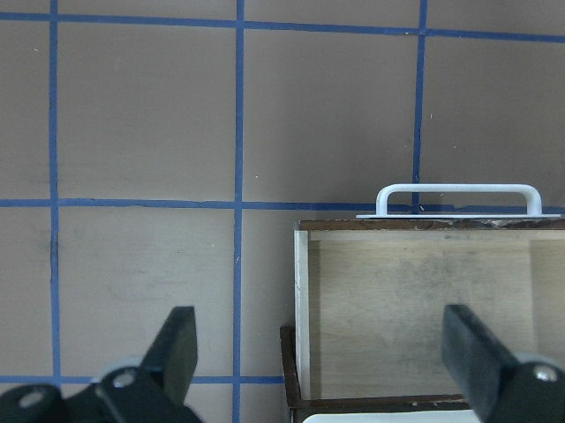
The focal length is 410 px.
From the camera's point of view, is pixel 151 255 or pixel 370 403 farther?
pixel 151 255

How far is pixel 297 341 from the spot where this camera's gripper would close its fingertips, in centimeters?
27.1

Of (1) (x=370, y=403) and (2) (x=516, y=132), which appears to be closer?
(1) (x=370, y=403)

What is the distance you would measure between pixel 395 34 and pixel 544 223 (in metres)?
0.32

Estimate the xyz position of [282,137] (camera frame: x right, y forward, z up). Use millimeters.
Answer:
(-9, 551, 98)

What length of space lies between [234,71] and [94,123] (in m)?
0.19

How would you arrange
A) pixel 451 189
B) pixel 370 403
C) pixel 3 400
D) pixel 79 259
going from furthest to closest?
pixel 79 259 > pixel 451 189 > pixel 370 403 > pixel 3 400

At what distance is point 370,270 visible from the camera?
0.44 m

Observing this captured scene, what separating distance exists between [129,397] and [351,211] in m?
0.48

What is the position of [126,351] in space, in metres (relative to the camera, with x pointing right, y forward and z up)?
(-0.218, 0.552, -0.189)

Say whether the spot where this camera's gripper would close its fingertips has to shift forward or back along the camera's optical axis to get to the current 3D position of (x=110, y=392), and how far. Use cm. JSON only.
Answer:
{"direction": "back", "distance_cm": 6.7}

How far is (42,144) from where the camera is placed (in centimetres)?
53.5

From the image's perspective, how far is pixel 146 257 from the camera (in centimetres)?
54.8

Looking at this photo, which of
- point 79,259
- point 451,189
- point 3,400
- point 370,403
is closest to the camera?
point 3,400

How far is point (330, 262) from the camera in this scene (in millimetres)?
437

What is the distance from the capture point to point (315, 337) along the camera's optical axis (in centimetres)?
43.3

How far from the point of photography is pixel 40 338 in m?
0.55

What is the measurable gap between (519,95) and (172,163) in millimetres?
480

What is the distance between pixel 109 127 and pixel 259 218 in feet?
0.75

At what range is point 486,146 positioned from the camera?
56.5cm

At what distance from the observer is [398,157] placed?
1.836 feet

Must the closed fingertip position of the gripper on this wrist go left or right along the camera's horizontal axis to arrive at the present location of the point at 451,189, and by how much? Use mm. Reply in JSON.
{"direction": "right", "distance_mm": 148}

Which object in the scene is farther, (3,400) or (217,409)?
(217,409)

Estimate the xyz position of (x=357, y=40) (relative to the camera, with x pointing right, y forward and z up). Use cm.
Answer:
(9.0, 55.0, 22.6)

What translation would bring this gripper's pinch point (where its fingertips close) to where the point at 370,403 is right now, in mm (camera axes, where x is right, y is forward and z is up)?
(58, 194, -127)

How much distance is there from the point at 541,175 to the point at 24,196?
697mm

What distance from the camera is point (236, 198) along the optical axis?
0.55 meters
